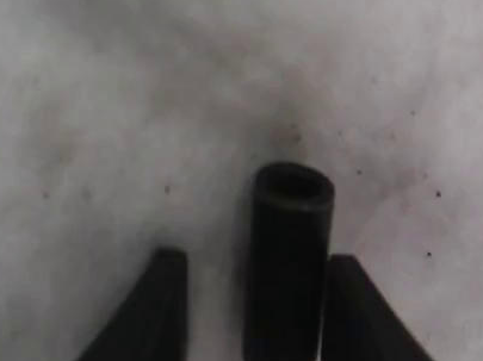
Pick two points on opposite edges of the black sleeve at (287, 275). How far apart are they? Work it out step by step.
Actual size ≈ 1.6 cm
Opposite edges: (246, 271), (326, 279)
Size in the image = √((326 - 246)² + (279 - 271)²) = 80 px
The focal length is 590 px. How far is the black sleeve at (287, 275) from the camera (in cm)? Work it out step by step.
Distance from the camera = focal length × actual size / size in the image = 590 × 1.6 / 80 = 11.8 cm
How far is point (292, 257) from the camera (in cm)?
11.1
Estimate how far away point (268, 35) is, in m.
0.117
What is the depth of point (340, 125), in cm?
13.0
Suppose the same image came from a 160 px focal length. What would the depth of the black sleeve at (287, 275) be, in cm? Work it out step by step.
Distance from the camera = focal length × actual size / size in the image = 160 × 1.6 / 80 = 3.2 cm
